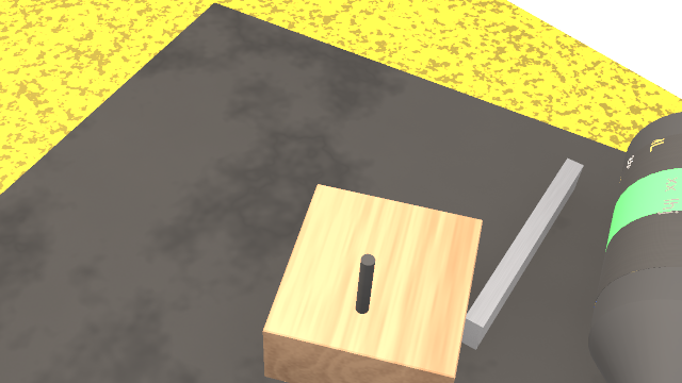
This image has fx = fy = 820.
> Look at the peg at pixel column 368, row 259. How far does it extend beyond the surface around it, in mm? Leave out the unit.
30
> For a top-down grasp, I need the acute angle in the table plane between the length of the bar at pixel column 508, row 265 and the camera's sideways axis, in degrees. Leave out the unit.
57
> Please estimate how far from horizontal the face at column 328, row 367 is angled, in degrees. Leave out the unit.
90
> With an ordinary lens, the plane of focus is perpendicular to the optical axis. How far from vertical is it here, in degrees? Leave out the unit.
48
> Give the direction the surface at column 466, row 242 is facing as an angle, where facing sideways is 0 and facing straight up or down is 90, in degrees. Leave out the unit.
90
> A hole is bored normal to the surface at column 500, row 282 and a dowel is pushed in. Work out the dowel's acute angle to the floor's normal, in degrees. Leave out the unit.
0
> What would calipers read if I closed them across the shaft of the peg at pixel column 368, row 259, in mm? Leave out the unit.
5
